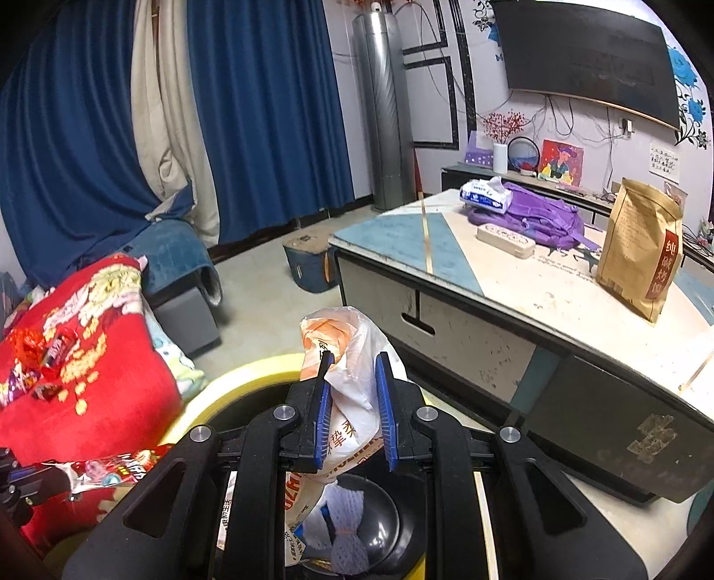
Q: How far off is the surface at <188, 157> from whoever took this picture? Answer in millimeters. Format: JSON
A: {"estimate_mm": 1292}
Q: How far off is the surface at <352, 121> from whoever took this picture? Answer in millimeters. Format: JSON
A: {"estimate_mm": 1992}
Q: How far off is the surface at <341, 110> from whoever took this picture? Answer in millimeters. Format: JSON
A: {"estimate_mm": 1886}
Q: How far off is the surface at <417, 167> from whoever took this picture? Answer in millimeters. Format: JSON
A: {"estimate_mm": 2166}
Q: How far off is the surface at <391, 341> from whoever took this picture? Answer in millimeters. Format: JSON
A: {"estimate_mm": 798}
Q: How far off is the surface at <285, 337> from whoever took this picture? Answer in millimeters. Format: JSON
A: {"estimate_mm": 1094}
